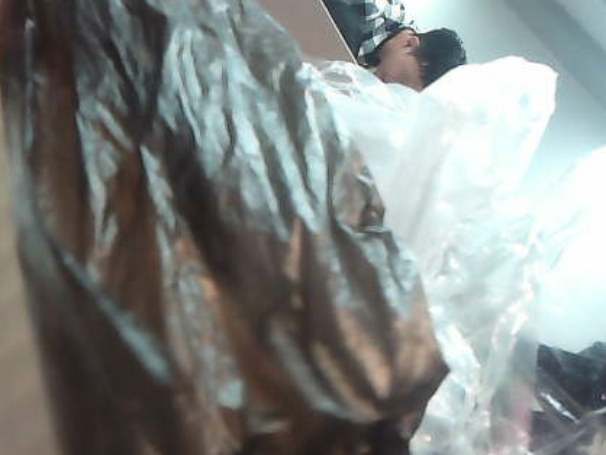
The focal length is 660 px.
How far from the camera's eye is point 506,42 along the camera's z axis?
5088 mm

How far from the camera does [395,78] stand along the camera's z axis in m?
2.085

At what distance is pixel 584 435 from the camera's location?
168mm

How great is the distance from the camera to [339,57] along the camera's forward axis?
0.831 metres

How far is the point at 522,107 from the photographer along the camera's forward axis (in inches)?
7.45

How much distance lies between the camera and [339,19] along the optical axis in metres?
2.087
